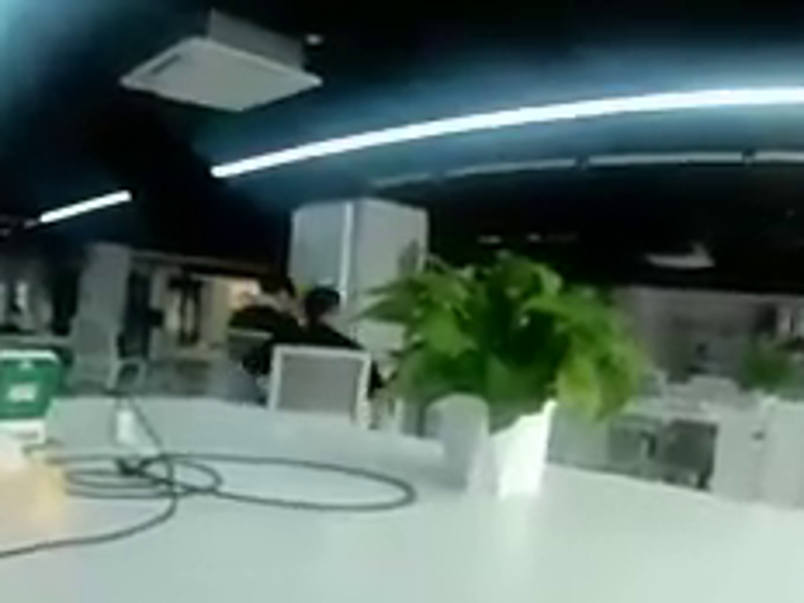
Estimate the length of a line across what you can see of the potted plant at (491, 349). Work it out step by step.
Real size: about 24.9 cm
Edges: (413, 271), (553, 411)
Size in the image = sqrt((553 - 413)^2 + (411 - 271)^2) = 198 px
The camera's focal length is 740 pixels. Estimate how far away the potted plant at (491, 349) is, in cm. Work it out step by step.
Distance = focal length * real size / size in the image = 740 * 24.9 / 198 = 93.1 cm
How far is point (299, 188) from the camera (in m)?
5.365
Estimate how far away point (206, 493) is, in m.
0.872
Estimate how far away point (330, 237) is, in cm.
549.5
